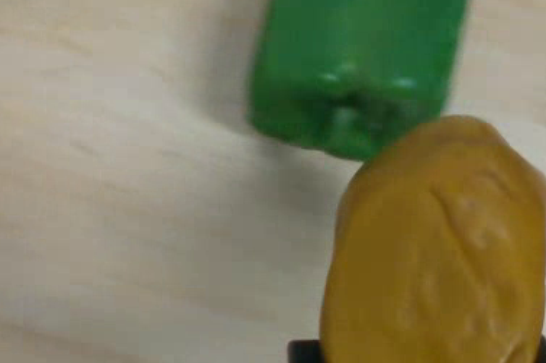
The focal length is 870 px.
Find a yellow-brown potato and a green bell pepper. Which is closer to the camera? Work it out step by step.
Yellow-brown potato: pixel (439, 320), depth ≈ 16.9 cm
Green bell pepper: pixel (361, 38), depth ≈ 24.9 cm
Comparison: 16.9 < 24.9
Closer: yellow-brown potato
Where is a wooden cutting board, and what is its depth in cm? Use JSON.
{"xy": [34, 227], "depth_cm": 29.4}
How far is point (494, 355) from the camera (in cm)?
16.7
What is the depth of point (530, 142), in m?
0.316
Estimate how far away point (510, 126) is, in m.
0.315
